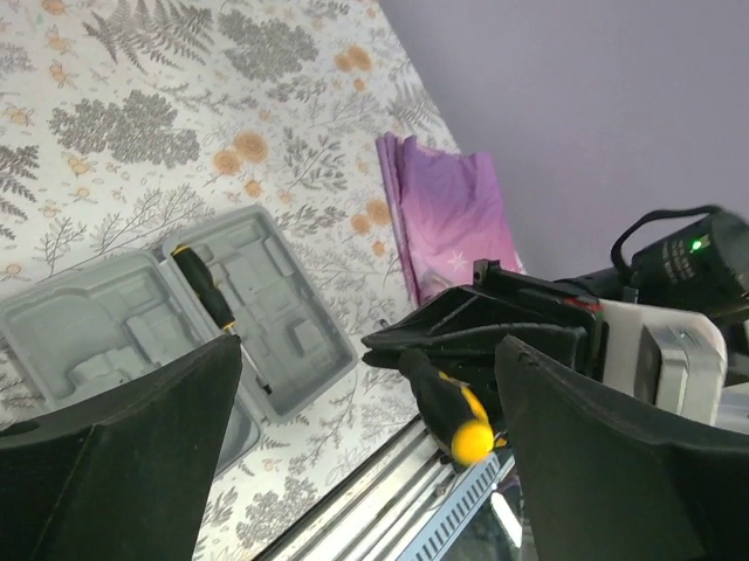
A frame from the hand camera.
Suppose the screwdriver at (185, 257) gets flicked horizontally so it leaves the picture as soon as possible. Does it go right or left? left
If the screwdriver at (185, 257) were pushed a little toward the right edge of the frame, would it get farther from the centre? no
